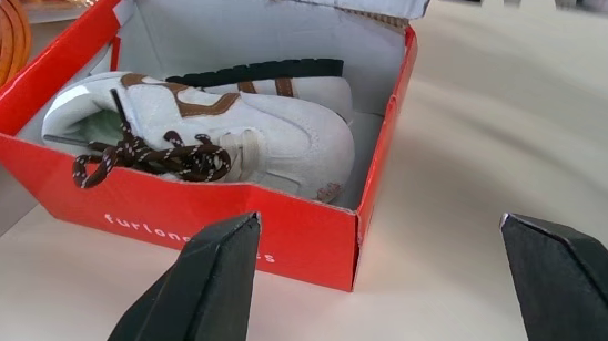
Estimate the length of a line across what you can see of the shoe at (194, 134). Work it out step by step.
True size ≈ 15.3 cm
Opposite edges: (43, 125), (352, 144)
Size in pixels = √((352 - 43)² + (144 - 125)²) = 310 px
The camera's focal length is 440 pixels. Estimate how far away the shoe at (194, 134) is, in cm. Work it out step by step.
Depth = focal length · true size / size in pixels = 440 · 15.3 / 310 = 21.7 cm
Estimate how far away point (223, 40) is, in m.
0.280
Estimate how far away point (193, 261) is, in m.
0.074
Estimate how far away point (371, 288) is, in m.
0.224
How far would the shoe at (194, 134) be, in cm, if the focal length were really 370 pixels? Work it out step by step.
Depth = focal length · true size / size in pixels = 370 · 15.3 / 310 = 18.3 cm
